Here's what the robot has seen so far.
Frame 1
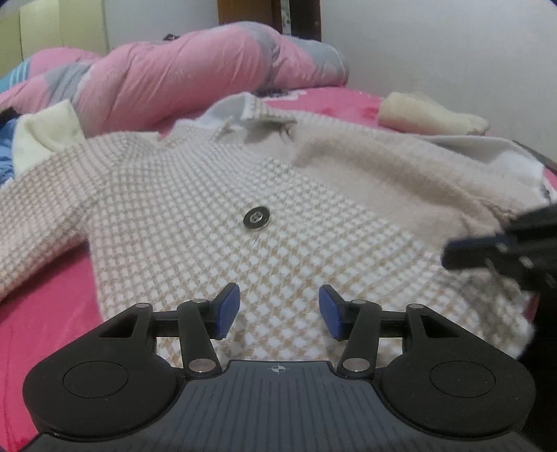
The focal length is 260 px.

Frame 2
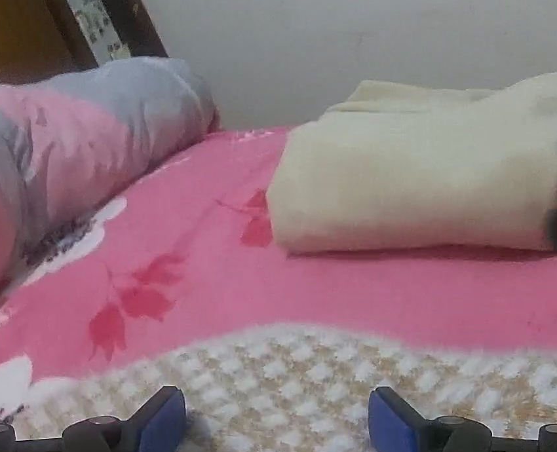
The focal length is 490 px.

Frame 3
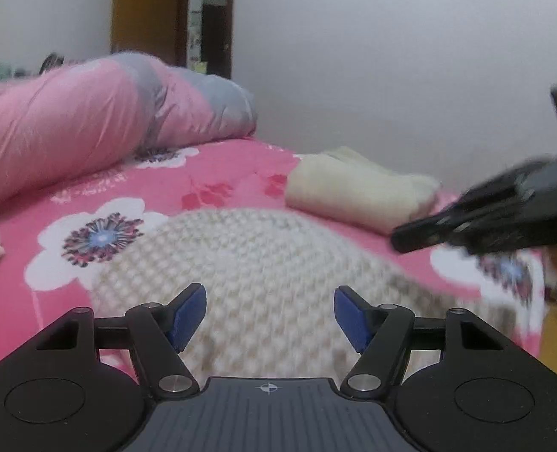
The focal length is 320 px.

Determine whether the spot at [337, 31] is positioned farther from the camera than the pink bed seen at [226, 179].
yes
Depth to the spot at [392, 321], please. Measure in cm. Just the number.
9.2
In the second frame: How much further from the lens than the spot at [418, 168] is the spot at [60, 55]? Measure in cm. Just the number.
194.8
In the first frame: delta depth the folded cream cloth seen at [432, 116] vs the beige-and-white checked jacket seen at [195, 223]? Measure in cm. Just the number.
17.2
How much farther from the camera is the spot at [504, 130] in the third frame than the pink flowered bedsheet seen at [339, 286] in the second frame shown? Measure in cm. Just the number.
70.6
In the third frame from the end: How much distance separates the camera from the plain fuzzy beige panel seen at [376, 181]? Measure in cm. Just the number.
28.0
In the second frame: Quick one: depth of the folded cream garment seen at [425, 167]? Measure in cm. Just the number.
30.8
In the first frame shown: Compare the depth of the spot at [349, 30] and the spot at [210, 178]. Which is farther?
spot at [349, 30]
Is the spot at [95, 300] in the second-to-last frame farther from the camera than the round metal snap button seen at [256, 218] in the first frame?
yes
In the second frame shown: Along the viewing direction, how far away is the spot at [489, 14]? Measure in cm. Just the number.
108.1
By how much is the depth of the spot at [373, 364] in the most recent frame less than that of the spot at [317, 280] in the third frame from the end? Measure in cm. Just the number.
12.0
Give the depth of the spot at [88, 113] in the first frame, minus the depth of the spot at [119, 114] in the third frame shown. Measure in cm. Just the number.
-20.6
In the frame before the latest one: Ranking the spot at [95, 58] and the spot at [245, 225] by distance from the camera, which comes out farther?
spot at [95, 58]
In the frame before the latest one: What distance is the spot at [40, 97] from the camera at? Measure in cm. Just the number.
76.0
